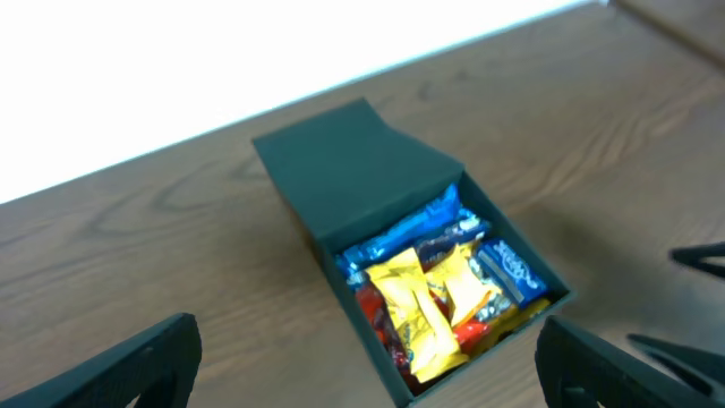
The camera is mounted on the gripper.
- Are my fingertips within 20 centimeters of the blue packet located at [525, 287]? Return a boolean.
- false
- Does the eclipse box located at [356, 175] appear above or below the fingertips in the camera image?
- above
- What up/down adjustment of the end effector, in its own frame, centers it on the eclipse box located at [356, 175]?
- 10.3 centimeters down
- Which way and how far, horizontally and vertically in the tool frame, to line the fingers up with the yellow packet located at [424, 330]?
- 5.5 centimeters to the right; 18.1 centimeters down
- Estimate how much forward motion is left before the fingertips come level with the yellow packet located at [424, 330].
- approximately 18.2 centimeters
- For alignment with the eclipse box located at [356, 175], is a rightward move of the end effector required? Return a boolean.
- false
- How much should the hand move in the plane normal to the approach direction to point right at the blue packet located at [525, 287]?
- 16.5 centimeters to the right; 17.0 centimeters down
